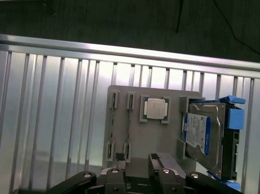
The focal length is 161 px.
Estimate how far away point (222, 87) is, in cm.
36.7
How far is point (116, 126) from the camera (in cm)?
34.9
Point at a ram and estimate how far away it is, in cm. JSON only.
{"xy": [129, 129], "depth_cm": 34.6}
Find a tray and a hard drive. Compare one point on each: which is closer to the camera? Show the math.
Tray: pixel (154, 137), depth ≈ 35.1 cm
Hard drive: pixel (201, 133), depth ≈ 26.0 cm
Compare the depths: 26.0 < 35.1
Closer to the camera: hard drive
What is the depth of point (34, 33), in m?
1.191
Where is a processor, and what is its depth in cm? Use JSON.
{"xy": [154, 108], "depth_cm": 34.0}
